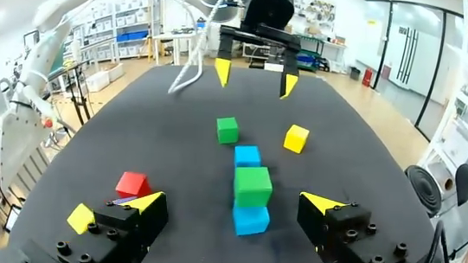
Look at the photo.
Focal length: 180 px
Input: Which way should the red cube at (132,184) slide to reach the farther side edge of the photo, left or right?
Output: right
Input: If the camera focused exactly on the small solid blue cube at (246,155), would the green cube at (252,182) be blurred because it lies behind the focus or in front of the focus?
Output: in front of the focus
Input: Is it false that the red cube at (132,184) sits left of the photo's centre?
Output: no
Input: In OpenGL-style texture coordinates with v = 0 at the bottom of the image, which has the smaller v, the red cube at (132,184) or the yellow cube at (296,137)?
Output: the red cube
